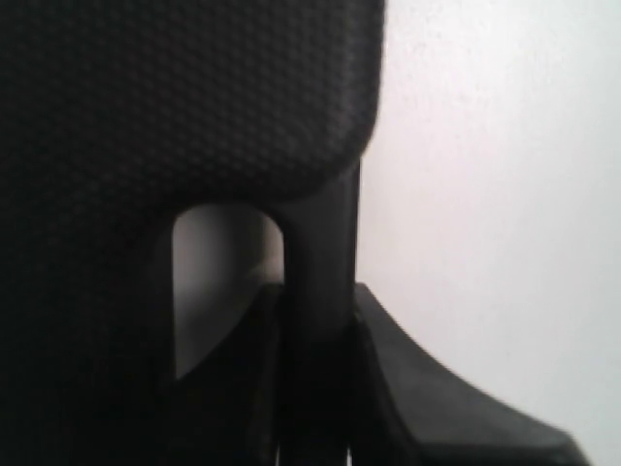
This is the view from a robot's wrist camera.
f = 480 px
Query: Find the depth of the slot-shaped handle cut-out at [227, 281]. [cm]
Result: ~13.1 cm
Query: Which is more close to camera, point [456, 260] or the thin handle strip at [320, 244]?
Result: the thin handle strip at [320, 244]
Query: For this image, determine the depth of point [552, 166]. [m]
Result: ~0.137 m
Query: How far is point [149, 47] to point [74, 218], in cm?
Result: ~2.7 cm
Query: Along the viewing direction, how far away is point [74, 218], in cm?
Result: ~6.9 cm
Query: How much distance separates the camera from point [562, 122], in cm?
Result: ~13.4 cm
